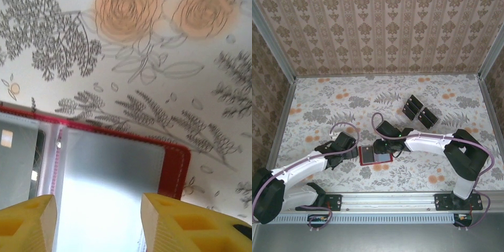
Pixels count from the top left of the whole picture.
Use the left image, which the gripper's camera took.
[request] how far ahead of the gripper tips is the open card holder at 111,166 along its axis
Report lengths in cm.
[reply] 3.8 centimeters
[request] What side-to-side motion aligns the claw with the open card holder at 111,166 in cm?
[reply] right 0.8 centimeters
